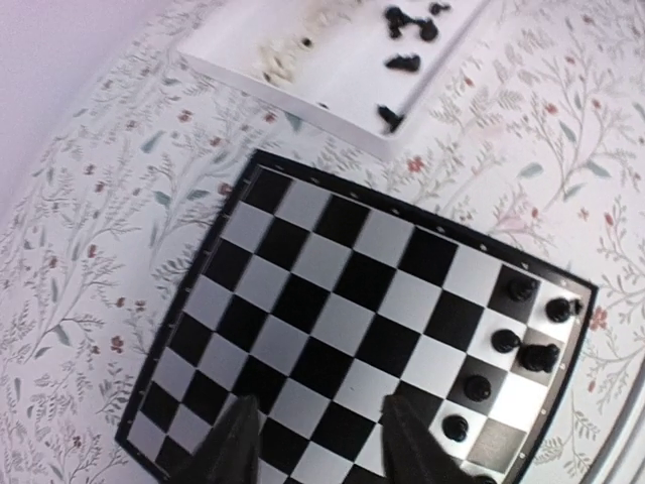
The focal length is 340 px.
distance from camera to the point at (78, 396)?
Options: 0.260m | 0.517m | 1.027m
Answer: 0.260m
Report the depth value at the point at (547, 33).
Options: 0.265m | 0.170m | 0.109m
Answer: 0.265m
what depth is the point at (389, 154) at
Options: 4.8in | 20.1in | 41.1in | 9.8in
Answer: 9.8in
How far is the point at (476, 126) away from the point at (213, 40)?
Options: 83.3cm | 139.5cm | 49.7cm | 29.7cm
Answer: 29.7cm
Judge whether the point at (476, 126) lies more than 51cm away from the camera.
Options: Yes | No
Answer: No
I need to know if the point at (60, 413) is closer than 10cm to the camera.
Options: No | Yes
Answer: No
